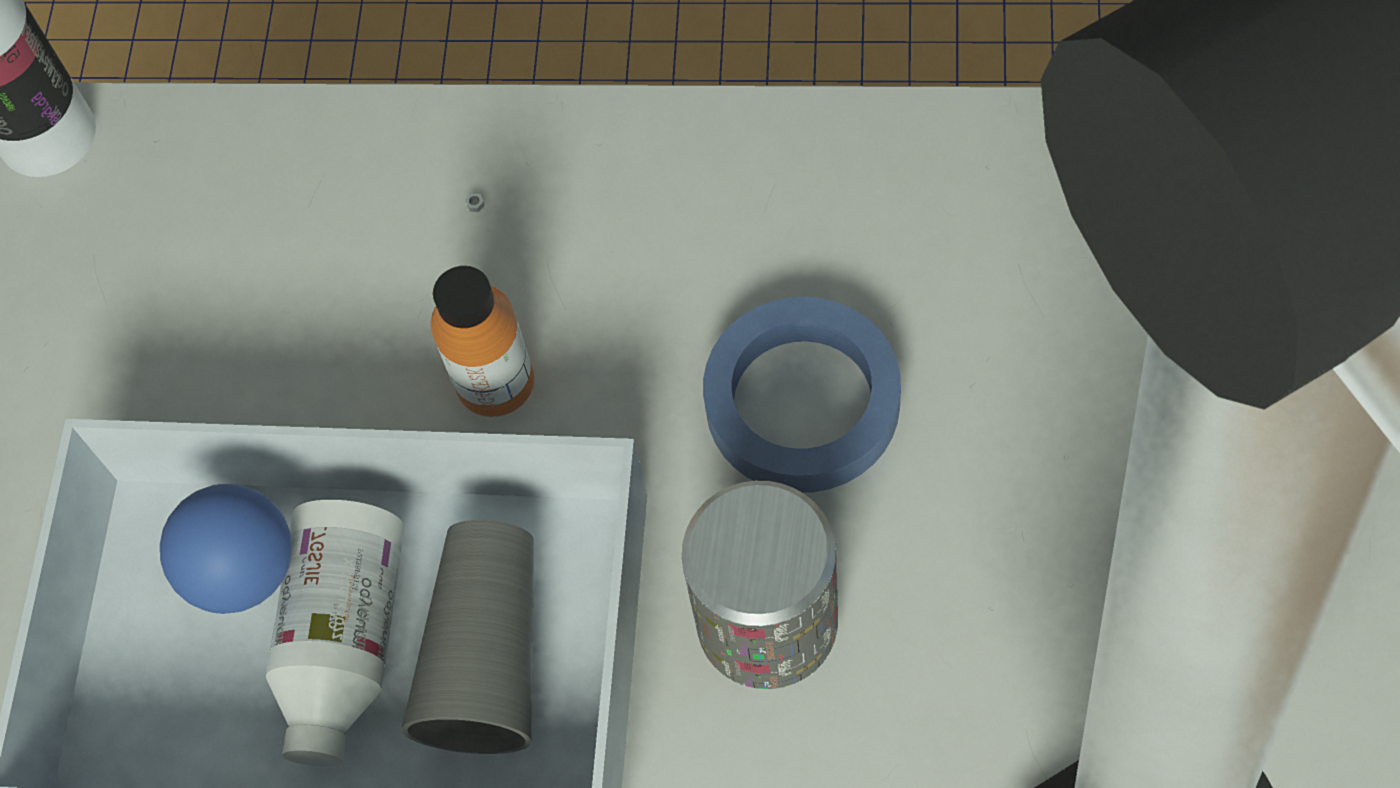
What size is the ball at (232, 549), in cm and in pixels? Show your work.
Physical size ≈ 6.4 cm
Opposite edges: (160, 549), (291, 549)
Size in the image = 291 - 160 = 131 px
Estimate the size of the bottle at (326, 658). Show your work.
Physical size ≈ 13.5 cm
Opposite edges: (311, 765), (349, 501)
Size in the image = √((349 - 311)² + (765 - 501)²) = 267 px
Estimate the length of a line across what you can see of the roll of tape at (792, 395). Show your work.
Physical size ≈ 10.6 cm
Opposite edges: (703, 395), (900, 395)
Size in the image = 900 - 703 = 197 px
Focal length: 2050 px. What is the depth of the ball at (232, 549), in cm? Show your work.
Distance = focal length · physical size / size in the image = 2050 · 6.4 / 131 = 100.2 cm
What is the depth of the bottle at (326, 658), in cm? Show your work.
Distance = focal length · physical size / size in the image = 2050 · 13.5 / 267 = 103.7 cm
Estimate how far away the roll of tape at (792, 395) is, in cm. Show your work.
Distance = focal length · physical size / size in the image = 2050 · 10.6 / 197 = 110.3 cm
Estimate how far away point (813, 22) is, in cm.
203.7
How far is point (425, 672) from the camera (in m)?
1.017
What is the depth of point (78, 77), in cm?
207.2
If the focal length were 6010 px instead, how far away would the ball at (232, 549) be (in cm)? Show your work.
Distance = focal length · physical size / size in the image = 6010 · 6.4 / 131 = 293.6 cm
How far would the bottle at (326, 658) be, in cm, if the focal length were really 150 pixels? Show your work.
Distance = focal length · physical size / size in the image = 150 · 13.5 / 267 = 7.6 cm
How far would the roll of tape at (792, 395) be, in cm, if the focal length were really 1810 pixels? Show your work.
Distance = focal length · physical size / size in the image = 1810 · 10.6 / 197 = 97.4 cm
